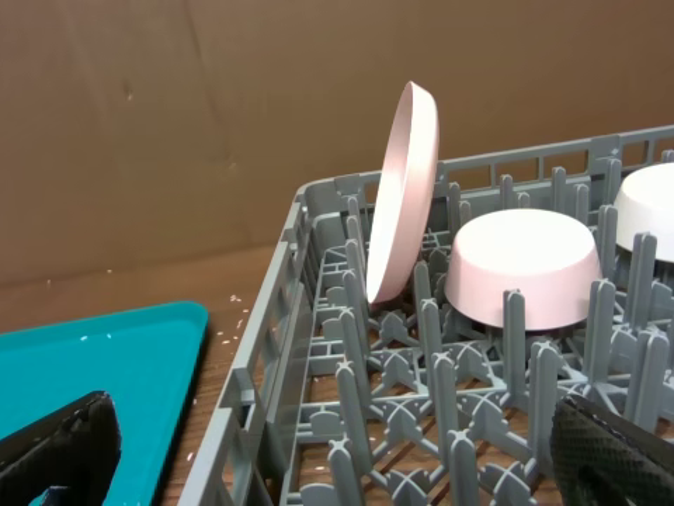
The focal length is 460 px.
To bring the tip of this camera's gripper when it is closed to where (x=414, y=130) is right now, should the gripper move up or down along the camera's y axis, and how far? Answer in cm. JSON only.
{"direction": "up", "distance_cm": 11.7}

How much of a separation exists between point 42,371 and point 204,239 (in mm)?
259

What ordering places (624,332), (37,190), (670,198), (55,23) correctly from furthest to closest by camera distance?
1. (37,190)
2. (55,23)
3. (670,198)
4. (624,332)

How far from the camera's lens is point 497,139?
58.0 cm

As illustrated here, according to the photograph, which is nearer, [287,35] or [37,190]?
[287,35]

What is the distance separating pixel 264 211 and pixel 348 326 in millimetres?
343

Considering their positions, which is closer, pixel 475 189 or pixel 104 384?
pixel 104 384

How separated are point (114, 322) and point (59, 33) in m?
0.344

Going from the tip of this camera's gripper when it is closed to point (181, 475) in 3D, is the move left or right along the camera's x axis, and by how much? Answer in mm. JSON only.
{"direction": "left", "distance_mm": 105}

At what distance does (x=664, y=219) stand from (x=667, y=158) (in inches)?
6.46

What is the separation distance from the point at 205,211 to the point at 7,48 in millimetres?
296

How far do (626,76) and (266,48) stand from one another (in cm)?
43.4

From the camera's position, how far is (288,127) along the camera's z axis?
572 mm

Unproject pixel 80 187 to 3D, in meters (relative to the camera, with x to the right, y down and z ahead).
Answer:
(-0.345, -0.088, 0.607)

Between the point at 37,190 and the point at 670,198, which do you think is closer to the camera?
the point at 670,198

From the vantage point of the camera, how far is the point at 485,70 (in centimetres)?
54.3

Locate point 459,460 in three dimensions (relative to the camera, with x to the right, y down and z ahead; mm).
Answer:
(56, 95, 209)

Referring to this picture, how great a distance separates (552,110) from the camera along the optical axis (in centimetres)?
56.4

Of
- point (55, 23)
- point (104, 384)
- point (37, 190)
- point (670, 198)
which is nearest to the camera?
point (670, 198)

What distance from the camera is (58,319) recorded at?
0.549m

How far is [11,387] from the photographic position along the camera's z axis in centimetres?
43.3

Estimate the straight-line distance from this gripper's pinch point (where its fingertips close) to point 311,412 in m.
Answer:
0.243

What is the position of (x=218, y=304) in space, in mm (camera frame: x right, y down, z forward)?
(-134, 58, 515)

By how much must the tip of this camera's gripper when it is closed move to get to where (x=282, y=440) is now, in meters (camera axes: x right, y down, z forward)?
(-0.032, 0.080, 0.183)

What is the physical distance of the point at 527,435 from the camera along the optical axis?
28.9cm

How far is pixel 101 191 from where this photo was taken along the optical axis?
61.0 cm

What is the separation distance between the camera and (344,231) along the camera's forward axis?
1.743 ft
